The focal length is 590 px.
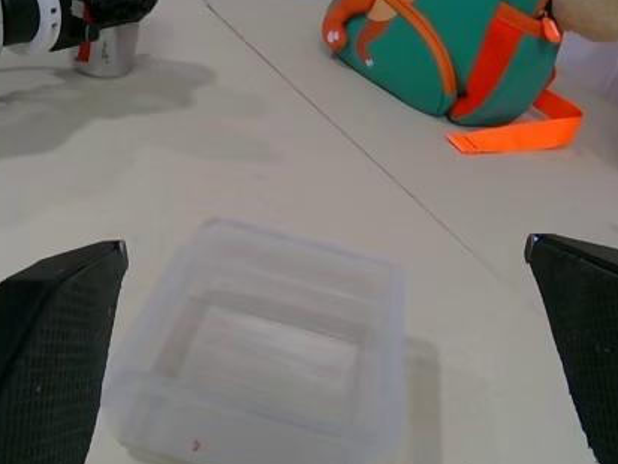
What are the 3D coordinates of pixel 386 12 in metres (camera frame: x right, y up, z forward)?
(0.075, 0.211, 0.561)

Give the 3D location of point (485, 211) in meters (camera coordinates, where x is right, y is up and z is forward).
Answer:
(0.130, 0.015, 0.439)

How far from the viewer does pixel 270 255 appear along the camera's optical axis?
33.2cm

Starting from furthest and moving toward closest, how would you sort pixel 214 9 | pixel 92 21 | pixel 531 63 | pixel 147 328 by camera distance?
pixel 214 9, pixel 531 63, pixel 92 21, pixel 147 328

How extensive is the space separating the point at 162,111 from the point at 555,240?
404 millimetres

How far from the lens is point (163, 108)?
0.46m

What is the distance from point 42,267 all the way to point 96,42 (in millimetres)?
422

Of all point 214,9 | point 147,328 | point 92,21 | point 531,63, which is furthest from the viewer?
point 214,9

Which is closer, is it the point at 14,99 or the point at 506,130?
the point at 14,99

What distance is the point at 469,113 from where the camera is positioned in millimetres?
535

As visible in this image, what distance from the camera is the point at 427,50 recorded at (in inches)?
20.94

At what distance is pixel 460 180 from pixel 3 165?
0.33 metres

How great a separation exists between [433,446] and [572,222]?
0.861 feet

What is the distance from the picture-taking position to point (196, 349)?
0.28 metres

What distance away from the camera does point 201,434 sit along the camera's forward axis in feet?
0.77

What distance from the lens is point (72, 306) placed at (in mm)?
78

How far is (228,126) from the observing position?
0.46 m

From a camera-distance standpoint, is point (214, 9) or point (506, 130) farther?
point (214, 9)

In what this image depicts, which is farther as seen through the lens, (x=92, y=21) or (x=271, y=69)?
(x=271, y=69)

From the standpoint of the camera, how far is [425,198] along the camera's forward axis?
43.6 cm

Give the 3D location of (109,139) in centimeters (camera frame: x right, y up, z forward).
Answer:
(-13.9, 6.4, 40.6)

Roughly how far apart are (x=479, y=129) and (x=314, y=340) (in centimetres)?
33.4

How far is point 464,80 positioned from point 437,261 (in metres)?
0.22
